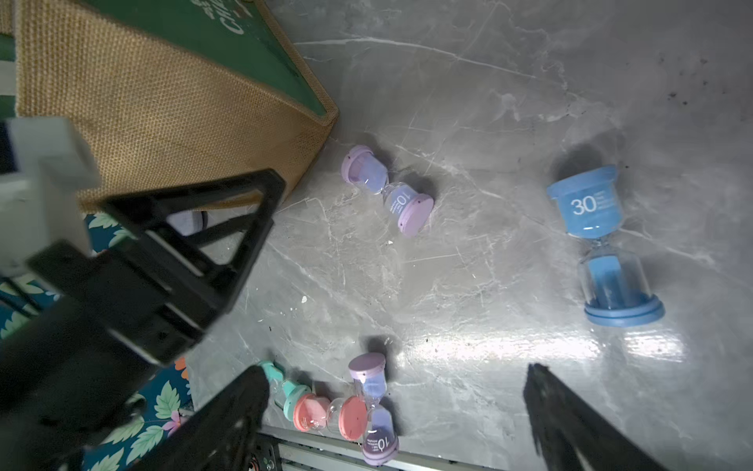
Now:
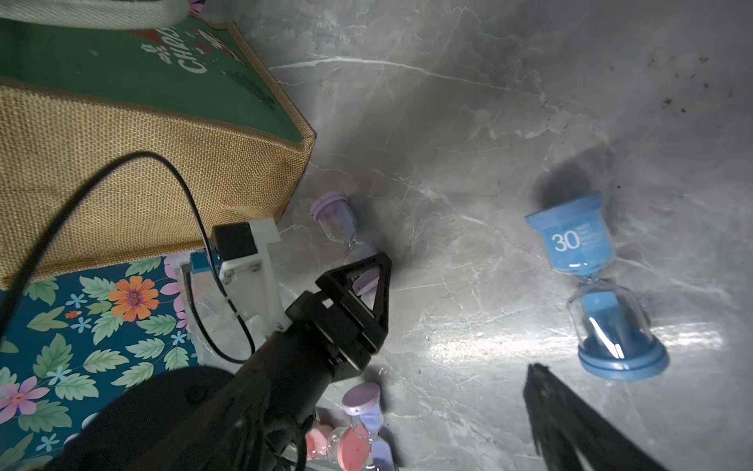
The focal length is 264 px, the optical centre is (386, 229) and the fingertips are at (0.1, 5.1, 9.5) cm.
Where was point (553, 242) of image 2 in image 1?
[572, 206]
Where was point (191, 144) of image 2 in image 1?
[228, 98]
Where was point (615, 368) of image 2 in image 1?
[617, 316]
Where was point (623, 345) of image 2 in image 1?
[624, 297]
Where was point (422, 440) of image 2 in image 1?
[424, 407]
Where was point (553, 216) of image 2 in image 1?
[573, 184]
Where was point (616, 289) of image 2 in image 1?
[620, 253]
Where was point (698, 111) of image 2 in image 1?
[697, 104]
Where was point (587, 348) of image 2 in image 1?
[592, 304]
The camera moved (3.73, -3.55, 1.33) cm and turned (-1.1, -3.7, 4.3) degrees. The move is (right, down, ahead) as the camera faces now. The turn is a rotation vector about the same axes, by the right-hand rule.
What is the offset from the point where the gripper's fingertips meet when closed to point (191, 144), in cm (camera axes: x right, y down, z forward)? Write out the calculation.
Match in image 1: (228, 98)
Lens distortion: small
Corrected for the turn = (228, 98) rotated by (1.1, 3.7, -4.3) degrees = (240, 108)
Shift in x = 240 - 191 = 49 px
Pixels from centre = 240 - 386 = -146 px
Depth = (focal length · move right - pixels from centre · move ahead) / shift = (264 · 3.73 - (-146) · 1.33) / 49 = (984.72 - (-194.18)) / 49 = 1178.9 / 49 = 24.1 cm
Right of the camera ≈ -18.0 cm
Down from the camera ≈ -7.3 cm
From the fingertips = (right, down, depth) - fingertips = (-18.0, -7.3, 24.1) - (0.1, 5.1, 9.5) = (-18.1, -12.4, 14.6) cm
Between the fingers? no
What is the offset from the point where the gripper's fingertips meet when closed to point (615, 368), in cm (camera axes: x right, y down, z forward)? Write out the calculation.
Match in image 1: (617, 316)
Lens distortion: small
Corrected for the turn = (617, 316) rotated by (1.1, 3.7, -4.3) degrees = (654, 297)
Shift in y = 297 - 368 = -71 px
Pixels from centre = 297 - 229 = 68 px
Depth = (focal length · move down - pixels from centre · move ahead) / shift = (264 · (-3.55) - 68 · 1.33) / (-71) = (-937.2 - 90.44) / (-71) = -1027.64 / (-71) = 14.5 cm
Right of the camera ≈ 12.6 cm
Down from the camera ≈ 7.1 cm
From the fingertips = (right, down, depth) - fingertips = (12.6, 7.1, 14.5) - (0.1, 5.1, 9.5) = (12.5, 2.0, 5.0) cm
Between the fingers? no
